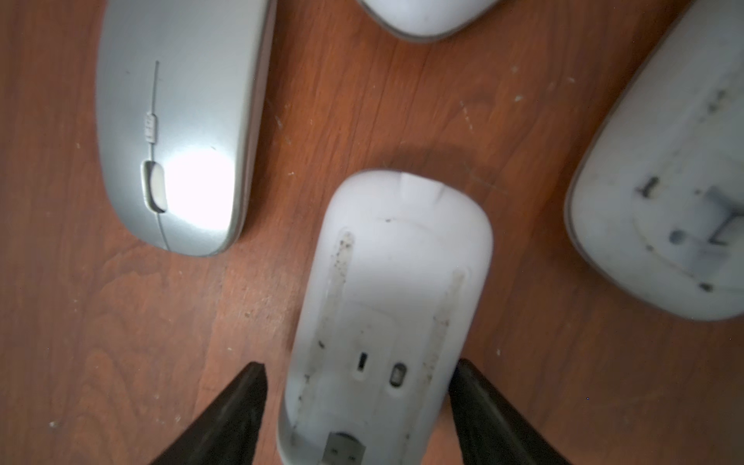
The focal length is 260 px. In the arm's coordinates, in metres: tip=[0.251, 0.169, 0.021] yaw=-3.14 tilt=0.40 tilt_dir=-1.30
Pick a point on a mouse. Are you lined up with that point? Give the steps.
Mouse: at (182, 66)
Where the gripper would land: (361, 377)
Offset right in the picture ≈ -0.061 m
Offset up in the picture ≈ 0.101 m
Picture right, in the arm's axes = (cos(yaw), sin(yaw)) = (cos(-3.14), sin(-3.14)) = (-1.000, -0.002)
Picture up, in the arm's axes = (-sin(yaw), cos(yaw)) = (0.002, -1.000)
Move = offset right · picture right + offset up · picture up = -0.061 · (-1.000, -0.002) + 0.101 · (0.002, -1.000) = (0.061, -0.101) m
Target = tip + move = (0.251, 0.169) + (0.061, -0.101) = (0.312, 0.068) m
Distance to move = √(0.061² + (-0.101)²) = 0.118 m
Lined up (within 0.02 m)? 0.118 ≥ 0.02, so no
